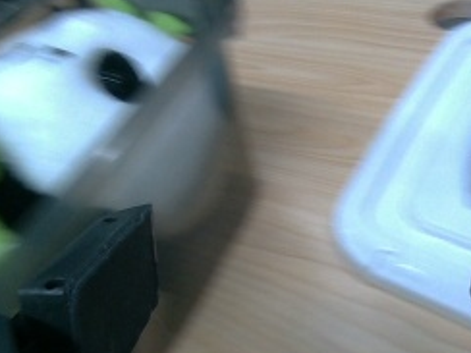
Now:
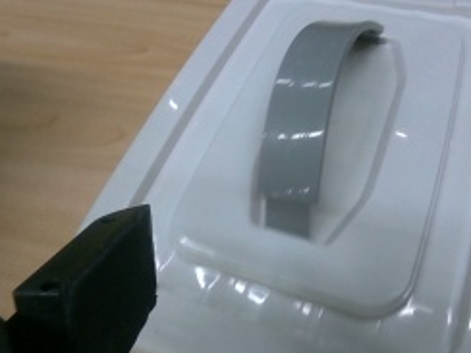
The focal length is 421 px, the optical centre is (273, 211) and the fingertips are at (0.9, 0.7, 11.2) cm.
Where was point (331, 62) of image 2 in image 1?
out of view
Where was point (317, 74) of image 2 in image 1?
out of view
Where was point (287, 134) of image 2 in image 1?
out of view
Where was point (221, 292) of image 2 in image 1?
[446, 251]
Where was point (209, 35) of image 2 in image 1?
[420, 73]
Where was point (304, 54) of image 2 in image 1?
out of view
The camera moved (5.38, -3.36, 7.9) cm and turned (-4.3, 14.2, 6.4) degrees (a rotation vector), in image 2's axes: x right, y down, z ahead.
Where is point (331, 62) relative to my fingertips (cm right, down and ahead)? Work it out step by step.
Match in image 1: out of view, so can't triangulate
Depth by eye ≈ 15.8 cm
Right of the camera = (x − centre x) × depth / focal length = (331 − 273) × 15.8 / 421 = 2.2 cm
Down from the camera = (y − centre y) × depth / focal length = (62 − 211) × 15.8 / 421 = -5.6 cm
From the fingertips = (right, down, depth) − fingertips = (2.2, -5.6, 15.8) − (0.9, 0.7, 11.2) = (1.3, -6.3, 4.6) cm
Between the fingers? no
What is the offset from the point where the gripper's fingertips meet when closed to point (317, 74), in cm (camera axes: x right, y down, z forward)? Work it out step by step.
Match in image 1: out of view, so can't triangulate
Depth by eye ≈ 15.7 cm
Right of the camera = (x − centre x) × depth / focal length = (317 − 273) × 15.7 / 421 = 1.6 cm
Down from the camera = (y − centre y) × depth / focal length = (74 − 211) × 15.7 / 421 = -5.1 cm
From the fingertips = (right, down, depth) − fingertips = (1.6, -5.1, 15.7) − (0.9, 0.7, 11.2) = (0.7, -5.8, 4.5) cm
Between the fingers? no
